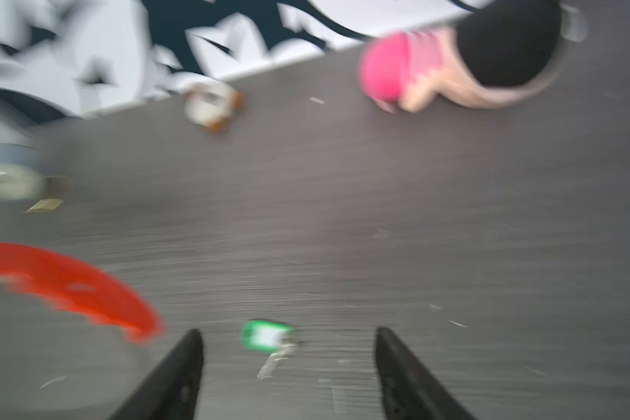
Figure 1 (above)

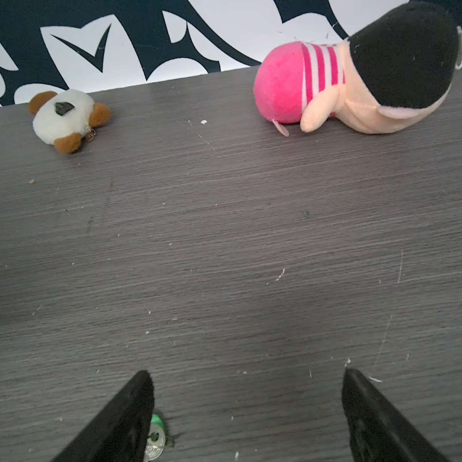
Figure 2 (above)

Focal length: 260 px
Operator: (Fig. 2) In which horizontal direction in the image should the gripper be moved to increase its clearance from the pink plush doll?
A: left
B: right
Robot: A: left
